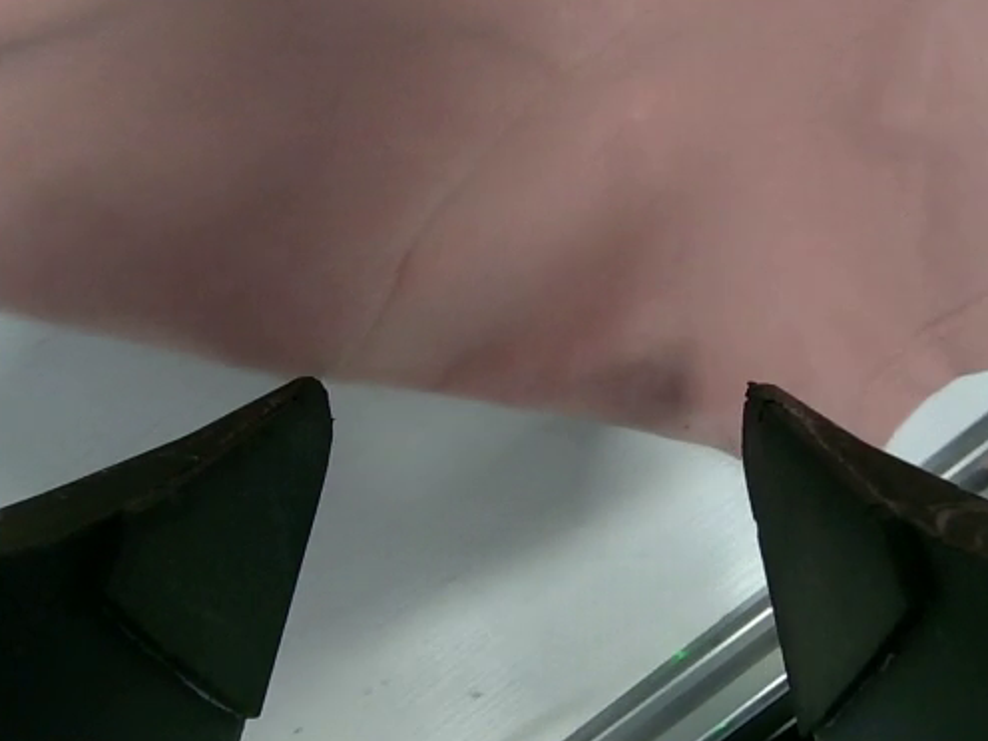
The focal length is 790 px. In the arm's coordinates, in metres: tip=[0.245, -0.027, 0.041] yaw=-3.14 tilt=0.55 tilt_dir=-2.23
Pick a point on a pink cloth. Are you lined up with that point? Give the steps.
Pink cloth: pixel (618, 124)
Where the gripper would land: (493, 336)
Error right in the image ≈ 0.027 m
Error up in the image ≈ 0.045 m
Image right, in the arm's axes = (cos(yaw), sin(yaw)) = (cos(-3.14), sin(-3.14)) = (-1.000, -0.002)
Image up, in the arm's axes = (-sin(yaw), cos(yaw)) = (0.002, -1.000)
Move = error right · image right + error up · image up = 0.027 · (-1.000, -0.002) + 0.045 · (0.002, -1.000) = (-0.027, -0.045) m
Target = tip + move = (0.245, -0.027) + (-0.027, -0.045) = (0.218, -0.072) m
Length of the move = √((-0.027)² + (-0.045)²) = 0.052 m
Lined up (within 0.02 m)? 0.052 ≥ 0.02, so no
